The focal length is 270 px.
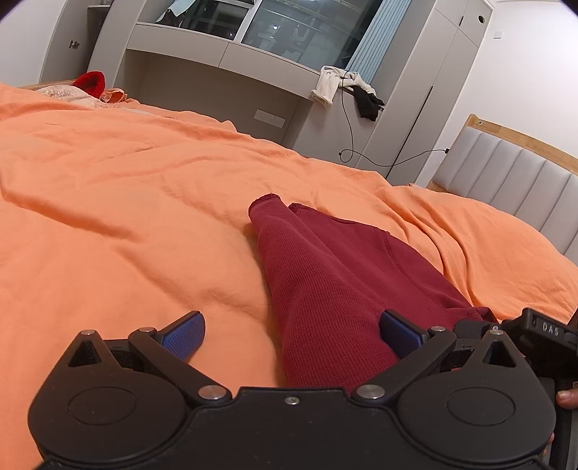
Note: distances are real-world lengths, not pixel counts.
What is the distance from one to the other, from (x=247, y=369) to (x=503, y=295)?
1.706ft

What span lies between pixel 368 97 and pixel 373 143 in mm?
340

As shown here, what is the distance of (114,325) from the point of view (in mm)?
113

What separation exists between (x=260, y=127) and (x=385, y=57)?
4.047 feet

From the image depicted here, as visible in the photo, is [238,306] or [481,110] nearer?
[238,306]

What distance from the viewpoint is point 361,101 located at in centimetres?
156.8

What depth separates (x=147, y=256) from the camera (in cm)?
17.0

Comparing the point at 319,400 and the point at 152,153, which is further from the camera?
the point at 152,153

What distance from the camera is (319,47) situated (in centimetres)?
200.3

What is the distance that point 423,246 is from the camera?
1.407 feet

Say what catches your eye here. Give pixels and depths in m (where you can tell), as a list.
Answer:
- orange bedspread (126, 217): 0.190 m
- dark red knitted garment (336, 275)
- grey padded headboard (513, 181): 0.923 m
- window ledge (224, 62)

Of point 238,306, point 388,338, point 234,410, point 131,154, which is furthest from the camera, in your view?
point 131,154

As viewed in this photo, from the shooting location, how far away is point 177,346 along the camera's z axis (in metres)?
0.10

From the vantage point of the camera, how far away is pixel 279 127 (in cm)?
207.5

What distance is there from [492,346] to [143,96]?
8.055ft

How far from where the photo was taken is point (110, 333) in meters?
0.11

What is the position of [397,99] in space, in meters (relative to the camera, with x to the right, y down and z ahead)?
(0.712, -1.076, 1.603)

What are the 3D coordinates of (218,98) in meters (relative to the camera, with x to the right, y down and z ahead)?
(-0.620, -1.221, 1.854)
